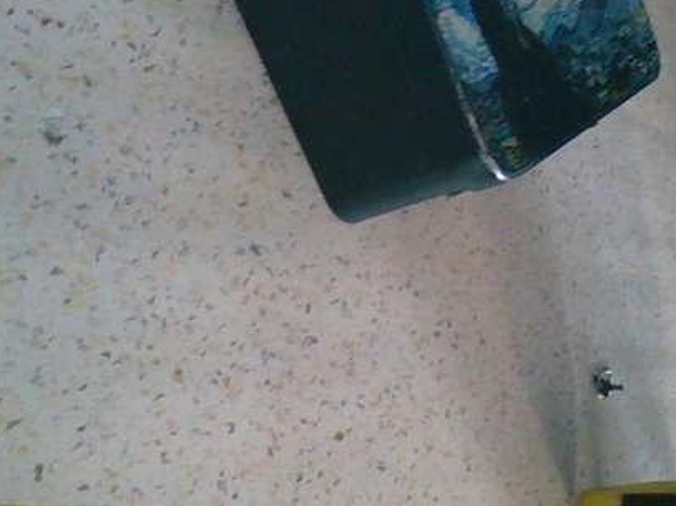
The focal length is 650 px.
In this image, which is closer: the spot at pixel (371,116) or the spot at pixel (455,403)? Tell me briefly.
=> That's the spot at pixel (371,116).
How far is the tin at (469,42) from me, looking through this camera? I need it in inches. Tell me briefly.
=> Looks like 7.9 inches.
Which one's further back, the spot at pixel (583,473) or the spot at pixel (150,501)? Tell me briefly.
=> The spot at pixel (583,473), I'd say.
